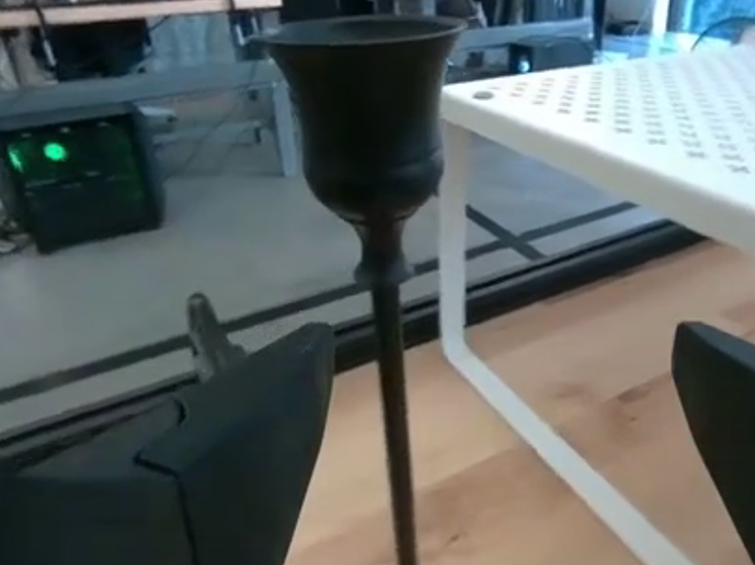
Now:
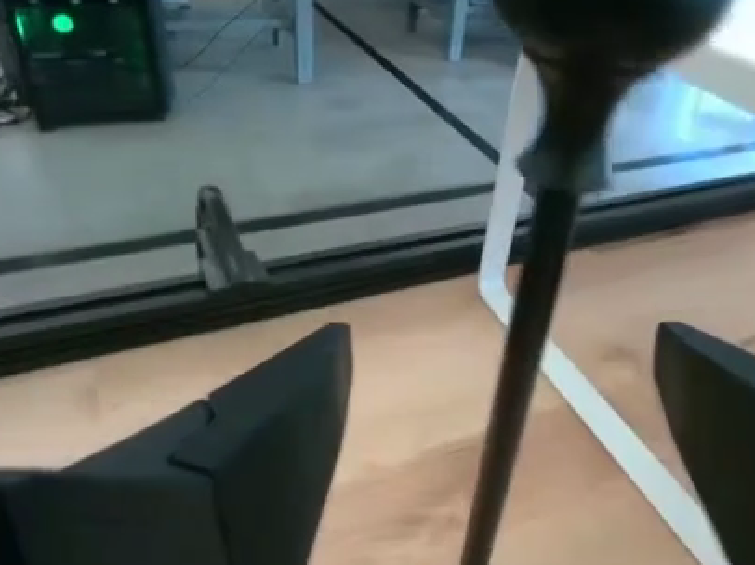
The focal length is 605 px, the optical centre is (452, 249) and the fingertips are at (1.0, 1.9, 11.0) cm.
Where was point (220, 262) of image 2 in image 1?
[211, 360]
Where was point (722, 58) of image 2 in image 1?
[566, 144]
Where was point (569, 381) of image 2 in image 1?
[525, 421]
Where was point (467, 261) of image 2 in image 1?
[429, 328]
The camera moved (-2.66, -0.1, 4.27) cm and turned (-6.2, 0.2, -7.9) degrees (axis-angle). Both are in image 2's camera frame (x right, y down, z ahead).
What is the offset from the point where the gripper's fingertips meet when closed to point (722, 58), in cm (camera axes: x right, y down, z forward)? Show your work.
Match in image 1: (566, 144)
Lens distortion: small
With the camera's turn undone = (566, 144) rotated by (6.2, -0.2, 7.9) degrees = (585, 92)
Shift in x = 585 - 722 = -137 px
Pixels from centre = 585 - 452 = 133 px
Depth = (focal length · move right - pixels from centre · move ahead) / shift = (605 · (-2.66) - 133 · 4.27) / (-137) = (-1609.3 - 567.91) / (-137) = -2177.21 / (-137) = 15.9 cm
Right of the camera = (x - centre x) · depth / focal length = (722 - 452) · 15.9 / 605 = 7.1 cm
Down from the camera = (y - centre y) · depth / focal length = (58 - 249) · 15.9 / 605 = -5.0 cm
From the fingertips = (right, down, depth) - fingertips = (7.1, -5.0, 15.9) - (1.0, 1.9, 11.0) = (6.1, -6.9, 4.9) cm
Between the fingers? no
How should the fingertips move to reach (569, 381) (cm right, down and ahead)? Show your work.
Match in image 1: (525, 421)
Lens distortion: small
With the camera's turn undone = (525, 421) rotated by (6.2, -0.2, 7.9) degrees = (502, 360)
Shift in x = 502 - 569 = -67 px
Pixels from centre = 502 - 452 = 50 px
Depth = (focal length · move right - pixels from centre · move ahead) / shift = (605 · (-2.66) - 50 · 4.27) / (-67) = (-1609.3 - 213.5) / (-67) = -1822.8 / (-67) = 27.2 cm
Right of the camera = (x - centre x) · depth / focal length = (569 - 452) · 27.2 / 605 = 5.3 cm
Down from the camera = (y - centre y) · depth / focal length = (381 - 249) · 27.2 / 605 = 5.9 cm
From the fingertips = (right, down, depth) - fingertips = (5.3, 5.9, 27.2) - (1.0, 1.9, 11.0) = (4.3, 4.0, 16.2) cm
Between the fingers? no
